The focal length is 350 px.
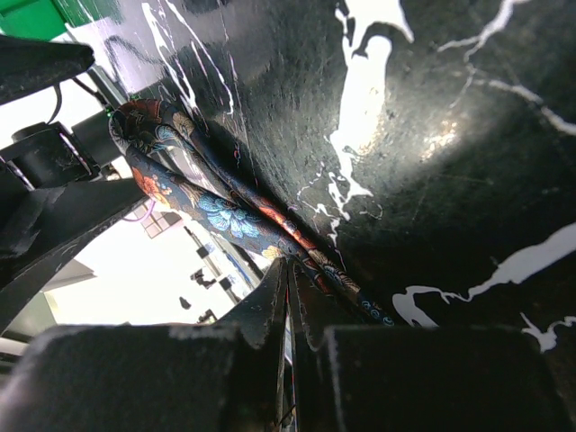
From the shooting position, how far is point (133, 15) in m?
0.142

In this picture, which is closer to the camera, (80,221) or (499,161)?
(499,161)

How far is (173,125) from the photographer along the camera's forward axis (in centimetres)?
16.5

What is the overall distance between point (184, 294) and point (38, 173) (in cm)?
242.7

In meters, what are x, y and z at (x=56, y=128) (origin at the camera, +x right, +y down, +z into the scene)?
(-0.291, -0.113, 0.431)

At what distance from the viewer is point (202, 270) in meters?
2.686

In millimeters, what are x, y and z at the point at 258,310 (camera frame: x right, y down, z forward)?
(-8, 23, 90)

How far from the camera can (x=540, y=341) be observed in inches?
1.31

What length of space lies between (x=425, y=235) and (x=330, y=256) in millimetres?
54

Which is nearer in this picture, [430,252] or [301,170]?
[430,252]

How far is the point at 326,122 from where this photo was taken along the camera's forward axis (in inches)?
2.76

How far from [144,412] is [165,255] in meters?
2.689

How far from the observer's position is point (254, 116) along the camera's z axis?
10.0 cm

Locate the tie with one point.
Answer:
(229, 220)

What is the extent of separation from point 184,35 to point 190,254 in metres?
2.631

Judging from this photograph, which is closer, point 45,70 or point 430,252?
point 430,252

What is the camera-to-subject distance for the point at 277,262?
0.135 m

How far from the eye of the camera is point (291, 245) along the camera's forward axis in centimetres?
12.9
